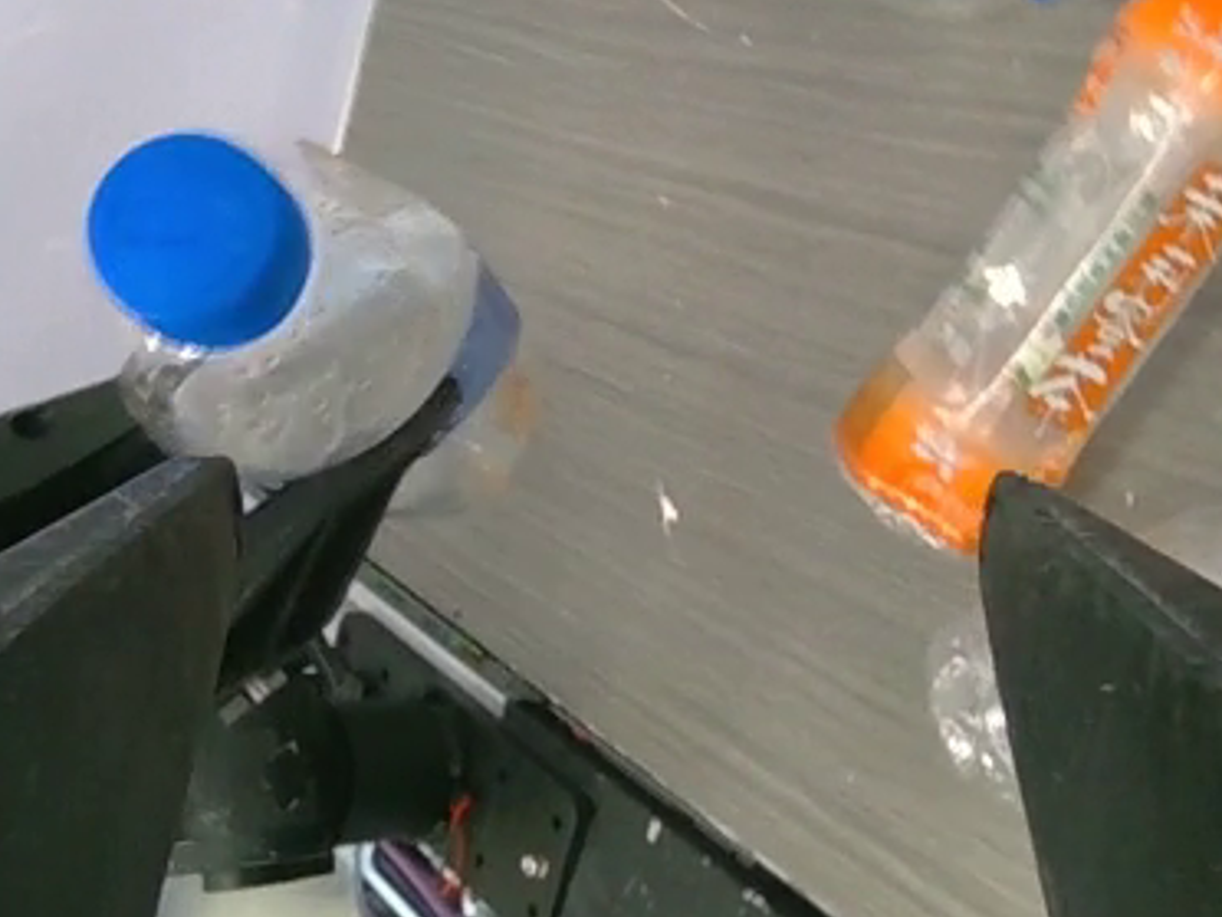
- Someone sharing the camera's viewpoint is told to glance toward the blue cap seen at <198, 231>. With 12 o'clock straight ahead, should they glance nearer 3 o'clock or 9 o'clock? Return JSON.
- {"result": "9 o'clock"}
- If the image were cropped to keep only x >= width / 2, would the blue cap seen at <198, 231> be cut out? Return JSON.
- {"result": "yes"}
